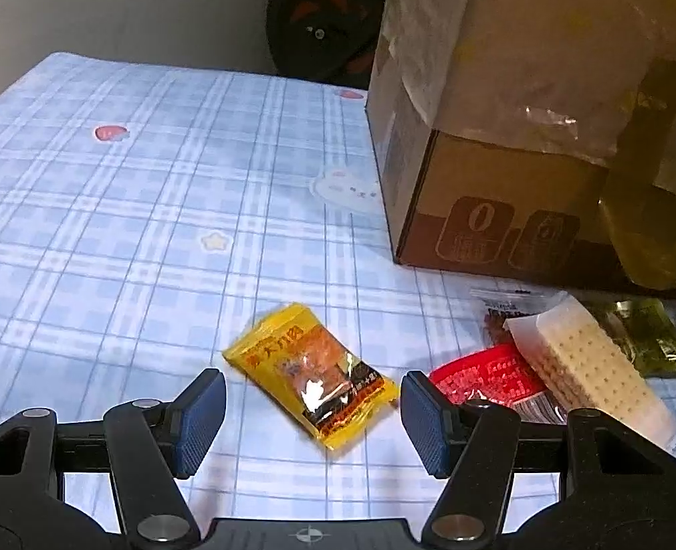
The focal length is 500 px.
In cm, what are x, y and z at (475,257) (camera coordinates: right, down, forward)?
(8.0, -1.0, 28.4)

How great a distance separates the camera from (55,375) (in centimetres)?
19.5

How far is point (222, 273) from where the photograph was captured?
26.1cm

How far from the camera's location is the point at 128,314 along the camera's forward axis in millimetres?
229

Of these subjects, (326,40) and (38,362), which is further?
(326,40)

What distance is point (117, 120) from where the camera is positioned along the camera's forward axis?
361 mm

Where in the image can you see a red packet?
(489, 379)

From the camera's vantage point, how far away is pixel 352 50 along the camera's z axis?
3.902 feet

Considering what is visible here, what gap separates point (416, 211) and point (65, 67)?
41.0cm

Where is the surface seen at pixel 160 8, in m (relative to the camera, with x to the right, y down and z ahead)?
(-0.426, -0.644, 1.020)

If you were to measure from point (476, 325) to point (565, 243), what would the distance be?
77mm

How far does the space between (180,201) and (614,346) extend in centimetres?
26.8

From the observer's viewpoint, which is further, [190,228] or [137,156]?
[137,156]

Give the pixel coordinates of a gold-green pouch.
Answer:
(648, 337)

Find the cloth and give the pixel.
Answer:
(53, 225)

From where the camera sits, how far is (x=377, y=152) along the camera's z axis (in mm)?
365

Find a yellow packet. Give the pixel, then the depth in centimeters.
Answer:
(313, 377), 20.8 centimeters

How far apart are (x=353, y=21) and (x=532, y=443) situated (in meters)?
1.249

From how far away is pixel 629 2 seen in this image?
0.168 meters

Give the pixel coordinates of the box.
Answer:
(554, 76)

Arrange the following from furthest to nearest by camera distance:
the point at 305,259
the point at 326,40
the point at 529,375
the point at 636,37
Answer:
the point at 326,40
the point at 305,259
the point at 529,375
the point at 636,37

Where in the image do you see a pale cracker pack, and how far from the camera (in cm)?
[588, 371], 21.9 cm

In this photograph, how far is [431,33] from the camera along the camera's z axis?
0.751ft
